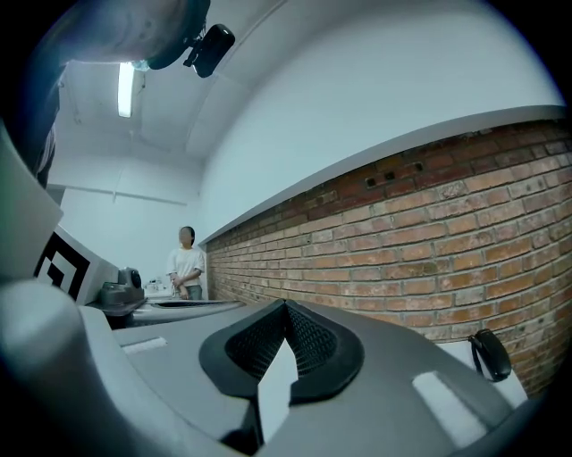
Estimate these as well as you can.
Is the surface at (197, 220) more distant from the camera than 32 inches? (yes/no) Yes.
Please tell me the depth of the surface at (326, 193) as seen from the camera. I'd say 23.6 inches.
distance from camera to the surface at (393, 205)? That's 15.7 inches.
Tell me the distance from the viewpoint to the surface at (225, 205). It's roughly 43.1 inches from the lens.
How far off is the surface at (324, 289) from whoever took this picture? That's 21.8 inches.
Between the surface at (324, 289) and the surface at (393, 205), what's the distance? approx 17.1 inches
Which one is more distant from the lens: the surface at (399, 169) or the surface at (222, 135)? Looks like the surface at (222, 135).
